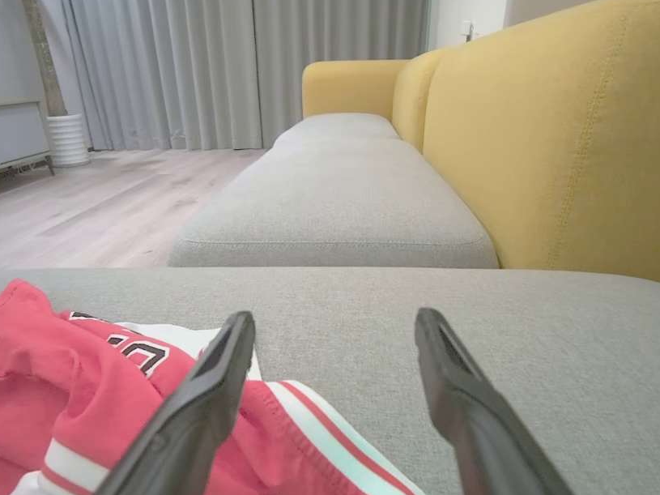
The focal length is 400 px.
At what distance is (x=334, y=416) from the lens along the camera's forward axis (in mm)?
159

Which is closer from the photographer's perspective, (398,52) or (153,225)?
(153,225)

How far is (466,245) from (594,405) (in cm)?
42.2

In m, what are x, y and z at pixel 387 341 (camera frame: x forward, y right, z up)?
(0.298, 0.044, -0.071)

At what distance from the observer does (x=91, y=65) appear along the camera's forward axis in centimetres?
356.2

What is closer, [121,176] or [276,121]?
[121,176]

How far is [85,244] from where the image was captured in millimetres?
1577

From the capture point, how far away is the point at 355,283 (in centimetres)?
40.4

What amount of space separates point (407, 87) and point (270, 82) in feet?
6.42

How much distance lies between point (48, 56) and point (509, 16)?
3172 mm

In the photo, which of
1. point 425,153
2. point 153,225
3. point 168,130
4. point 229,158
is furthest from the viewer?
point 168,130

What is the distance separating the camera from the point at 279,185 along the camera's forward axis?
2.764ft

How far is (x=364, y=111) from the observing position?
2.77m

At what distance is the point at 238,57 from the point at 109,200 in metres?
1.96

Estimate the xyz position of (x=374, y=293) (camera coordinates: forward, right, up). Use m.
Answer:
(0.378, 0.042, -0.044)

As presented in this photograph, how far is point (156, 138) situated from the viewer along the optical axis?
150.21 inches

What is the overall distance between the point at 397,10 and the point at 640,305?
11.846 feet

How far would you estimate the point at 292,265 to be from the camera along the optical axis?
0.64 metres

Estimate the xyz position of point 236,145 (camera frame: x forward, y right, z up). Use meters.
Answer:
(3.817, -0.864, 0.936)

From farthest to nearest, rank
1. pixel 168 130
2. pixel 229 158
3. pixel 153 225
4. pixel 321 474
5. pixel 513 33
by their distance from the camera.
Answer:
pixel 168 130
pixel 229 158
pixel 153 225
pixel 513 33
pixel 321 474

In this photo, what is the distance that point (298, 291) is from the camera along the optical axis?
1.249 feet

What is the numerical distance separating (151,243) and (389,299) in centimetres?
143.4

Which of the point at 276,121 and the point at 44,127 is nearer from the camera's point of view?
the point at 44,127
